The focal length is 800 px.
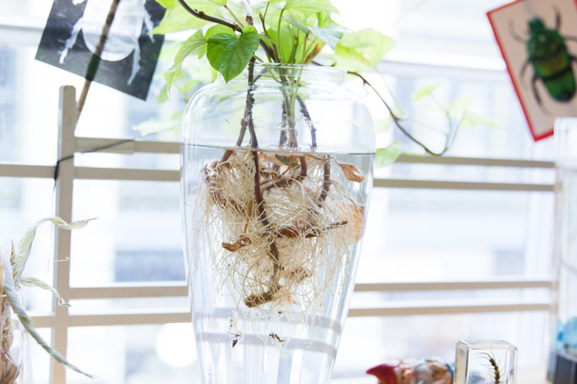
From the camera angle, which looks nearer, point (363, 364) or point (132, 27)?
point (132, 27)

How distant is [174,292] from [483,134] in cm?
65

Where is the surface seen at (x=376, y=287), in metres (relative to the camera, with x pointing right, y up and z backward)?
(0.11, -0.12, -1.02)

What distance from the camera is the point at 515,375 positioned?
2.42 feet

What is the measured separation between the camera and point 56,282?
2.74 feet

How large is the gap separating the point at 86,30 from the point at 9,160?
0.76ft

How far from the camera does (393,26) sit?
1181 mm

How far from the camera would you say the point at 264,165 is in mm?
644

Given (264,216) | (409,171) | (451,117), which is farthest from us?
(409,171)

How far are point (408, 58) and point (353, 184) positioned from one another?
0.57 meters

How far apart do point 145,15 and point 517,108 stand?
70 centimetres

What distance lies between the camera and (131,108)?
1.06 m

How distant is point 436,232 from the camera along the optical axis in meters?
1.33

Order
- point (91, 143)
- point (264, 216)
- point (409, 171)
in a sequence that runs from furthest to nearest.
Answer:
point (409, 171)
point (91, 143)
point (264, 216)

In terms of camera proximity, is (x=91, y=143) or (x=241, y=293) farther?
(x=91, y=143)

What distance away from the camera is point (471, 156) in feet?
3.84

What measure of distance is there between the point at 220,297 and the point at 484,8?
81 centimetres

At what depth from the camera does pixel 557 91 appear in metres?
1.14

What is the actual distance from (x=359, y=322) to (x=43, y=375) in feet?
1.56

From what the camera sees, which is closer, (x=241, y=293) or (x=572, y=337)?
(x=241, y=293)

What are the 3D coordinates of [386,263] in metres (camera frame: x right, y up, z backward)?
(0.16, -0.11, -1.28)

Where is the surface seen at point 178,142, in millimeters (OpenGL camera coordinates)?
(-128, 57, -928)

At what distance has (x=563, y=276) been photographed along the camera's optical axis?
3.15 ft
